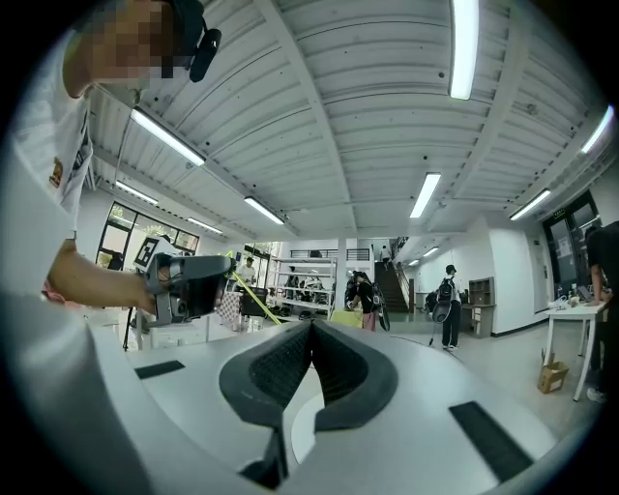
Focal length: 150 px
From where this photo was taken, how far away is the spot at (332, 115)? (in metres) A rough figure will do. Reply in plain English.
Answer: The spot at (332, 115) lies at roughly 1.4 meters from the camera.
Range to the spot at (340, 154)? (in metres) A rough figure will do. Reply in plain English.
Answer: The spot at (340, 154) is at a depth of 1.9 meters.
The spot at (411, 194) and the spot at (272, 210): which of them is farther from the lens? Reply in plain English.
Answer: Measured from the camera, the farther of the spot at (411, 194) and the spot at (272, 210) is the spot at (272, 210).
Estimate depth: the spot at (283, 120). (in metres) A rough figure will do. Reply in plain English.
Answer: From the lens, the spot at (283, 120) is about 1.4 meters away.
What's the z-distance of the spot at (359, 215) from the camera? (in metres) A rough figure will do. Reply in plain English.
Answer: In this image, the depth of the spot at (359, 215) is roughly 3.5 meters.
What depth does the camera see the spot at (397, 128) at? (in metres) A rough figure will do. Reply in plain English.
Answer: Measured from the camera, the spot at (397, 128) is 1.3 meters away.
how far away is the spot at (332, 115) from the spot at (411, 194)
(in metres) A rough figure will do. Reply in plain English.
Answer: The real-world distance between the spot at (411, 194) and the spot at (332, 115) is approximately 2.1 meters.
